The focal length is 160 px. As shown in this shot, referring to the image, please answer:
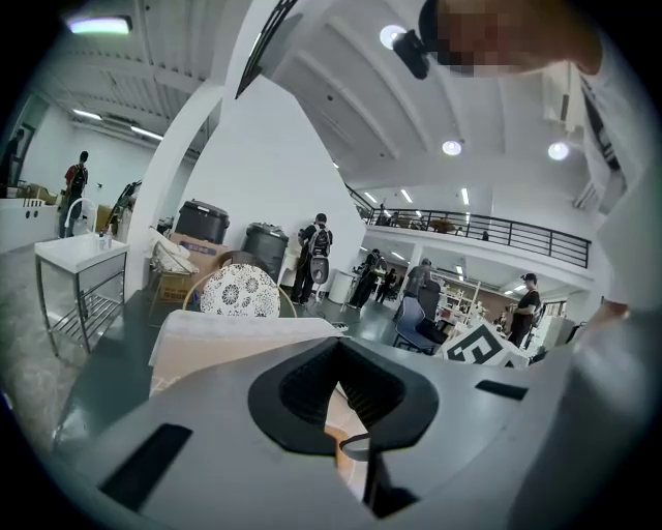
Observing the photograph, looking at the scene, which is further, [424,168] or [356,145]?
[356,145]

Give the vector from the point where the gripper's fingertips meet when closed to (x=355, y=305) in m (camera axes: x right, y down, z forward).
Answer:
(0.466, 0.862, 3.143)

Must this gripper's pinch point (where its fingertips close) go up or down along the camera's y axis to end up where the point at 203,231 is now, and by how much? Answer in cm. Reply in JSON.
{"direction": "up", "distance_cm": 39.5}

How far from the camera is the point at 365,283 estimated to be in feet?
9.914

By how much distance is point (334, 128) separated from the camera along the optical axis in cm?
490.9

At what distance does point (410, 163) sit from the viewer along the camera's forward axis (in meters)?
5.147

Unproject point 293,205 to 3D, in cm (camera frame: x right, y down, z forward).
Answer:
(-71.2, -103.2, 265.2)

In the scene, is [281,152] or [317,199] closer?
[281,152]

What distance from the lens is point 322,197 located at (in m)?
2.995

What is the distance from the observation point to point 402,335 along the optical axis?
149.4 cm

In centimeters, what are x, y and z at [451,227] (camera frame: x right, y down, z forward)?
(392.0, -119.2, 439.1)

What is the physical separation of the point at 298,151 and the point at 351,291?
9.914ft

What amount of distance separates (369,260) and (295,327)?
2.694 metres

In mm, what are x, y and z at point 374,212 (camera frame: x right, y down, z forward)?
(1809, -2185, 6463)

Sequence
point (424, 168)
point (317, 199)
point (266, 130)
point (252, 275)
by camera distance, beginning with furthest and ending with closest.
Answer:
point (424, 168), point (317, 199), point (266, 130), point (252, 275)

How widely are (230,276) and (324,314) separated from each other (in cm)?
204.6

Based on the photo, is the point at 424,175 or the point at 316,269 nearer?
the point at 316,269

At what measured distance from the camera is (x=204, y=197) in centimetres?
176.8

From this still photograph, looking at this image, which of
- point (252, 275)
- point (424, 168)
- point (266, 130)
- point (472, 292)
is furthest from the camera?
point (424, 168)

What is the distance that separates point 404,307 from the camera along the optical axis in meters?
1.653

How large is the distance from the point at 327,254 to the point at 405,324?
156.2cm

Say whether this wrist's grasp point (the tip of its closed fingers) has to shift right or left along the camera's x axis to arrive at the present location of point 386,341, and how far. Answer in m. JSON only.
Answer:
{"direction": "right", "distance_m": 0.875}

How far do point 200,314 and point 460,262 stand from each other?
670.5 cm

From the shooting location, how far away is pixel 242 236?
2.223 meters

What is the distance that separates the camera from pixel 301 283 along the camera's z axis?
2495mm

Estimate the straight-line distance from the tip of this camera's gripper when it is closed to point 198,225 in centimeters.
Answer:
194.5

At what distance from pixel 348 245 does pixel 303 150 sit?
226.8cm
